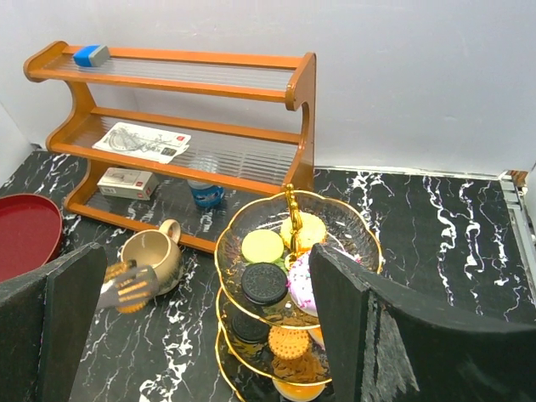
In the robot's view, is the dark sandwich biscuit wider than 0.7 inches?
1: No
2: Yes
2
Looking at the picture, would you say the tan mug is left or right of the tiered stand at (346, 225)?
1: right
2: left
2
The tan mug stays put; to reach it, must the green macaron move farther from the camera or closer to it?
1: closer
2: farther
2
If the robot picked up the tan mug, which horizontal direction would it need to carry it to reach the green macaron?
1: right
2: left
1
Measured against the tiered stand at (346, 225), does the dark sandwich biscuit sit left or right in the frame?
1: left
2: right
1
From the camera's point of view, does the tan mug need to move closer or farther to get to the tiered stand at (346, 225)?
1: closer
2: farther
1
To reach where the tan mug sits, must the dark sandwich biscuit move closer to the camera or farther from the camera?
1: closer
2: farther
2
